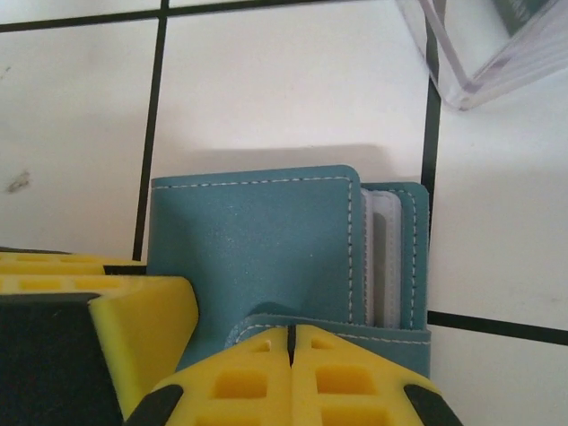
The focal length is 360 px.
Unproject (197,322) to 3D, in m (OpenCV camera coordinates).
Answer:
(-0.025, 0.032, 0.104)

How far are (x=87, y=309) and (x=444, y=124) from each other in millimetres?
104

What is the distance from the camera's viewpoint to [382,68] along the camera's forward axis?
4.38 inches

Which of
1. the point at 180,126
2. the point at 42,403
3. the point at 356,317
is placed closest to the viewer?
the point at 42,403

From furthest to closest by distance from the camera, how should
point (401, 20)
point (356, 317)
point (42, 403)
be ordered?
point (401, 20) → point (356, 317) → point (42, 403)

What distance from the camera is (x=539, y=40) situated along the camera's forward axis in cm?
9.9

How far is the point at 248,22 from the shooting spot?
12.6 cm

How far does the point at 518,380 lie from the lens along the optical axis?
95 millimetres

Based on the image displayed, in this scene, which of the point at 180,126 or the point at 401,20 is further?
the point at 180,126

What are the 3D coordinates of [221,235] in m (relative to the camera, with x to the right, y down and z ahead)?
(-0.018, 0.006, 0.101)

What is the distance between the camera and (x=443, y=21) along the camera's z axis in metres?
0.106

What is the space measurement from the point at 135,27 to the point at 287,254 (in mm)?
113

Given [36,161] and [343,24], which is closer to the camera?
[343,24]

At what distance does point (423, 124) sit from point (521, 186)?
0.032 metres

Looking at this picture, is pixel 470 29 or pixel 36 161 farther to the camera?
pixel 36 161

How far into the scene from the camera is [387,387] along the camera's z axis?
61 mm

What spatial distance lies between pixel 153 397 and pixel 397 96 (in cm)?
10.2

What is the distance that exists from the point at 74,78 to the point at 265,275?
0.398 ft

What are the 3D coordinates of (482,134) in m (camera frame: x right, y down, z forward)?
(0.057, -0.023, 0.102)

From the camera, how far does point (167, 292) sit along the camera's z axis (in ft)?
0.302

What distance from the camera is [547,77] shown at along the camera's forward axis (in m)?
0.098

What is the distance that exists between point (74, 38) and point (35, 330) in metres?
0.134

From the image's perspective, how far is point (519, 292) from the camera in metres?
0.097
